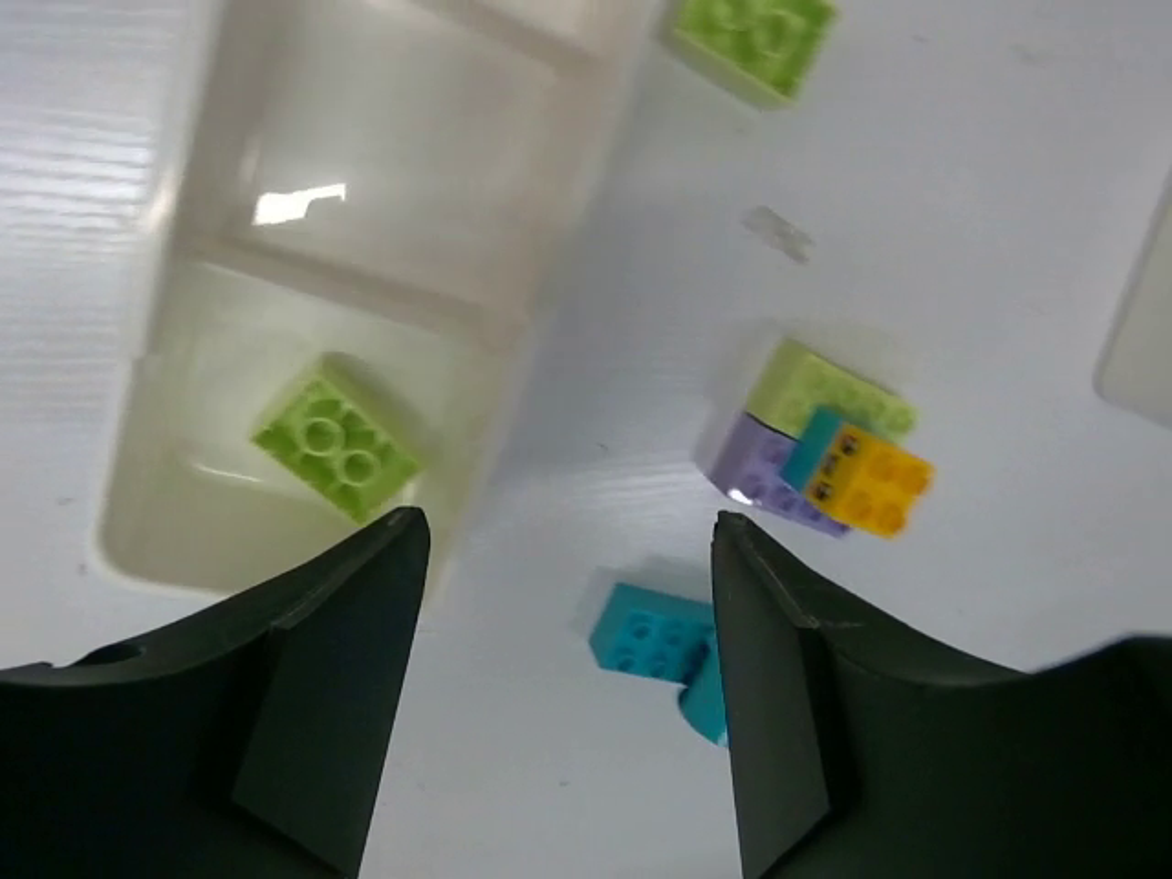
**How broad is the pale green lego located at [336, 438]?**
0.047 meters.

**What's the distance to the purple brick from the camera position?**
0.281 meters.

